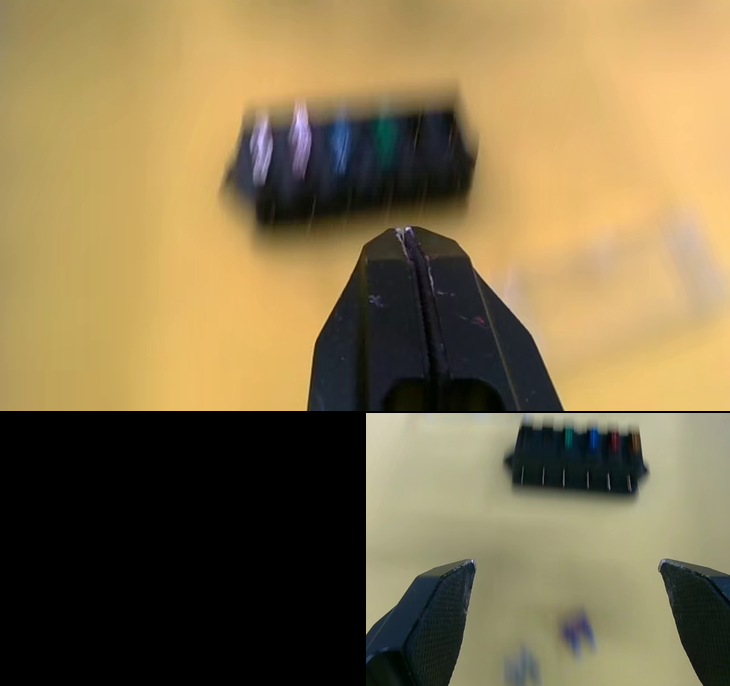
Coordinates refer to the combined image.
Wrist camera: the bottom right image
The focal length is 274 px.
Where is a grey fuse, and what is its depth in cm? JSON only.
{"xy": [522, 671], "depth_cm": 13.4}
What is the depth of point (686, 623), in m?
0.084
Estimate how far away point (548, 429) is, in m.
0.197
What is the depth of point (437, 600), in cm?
6.9
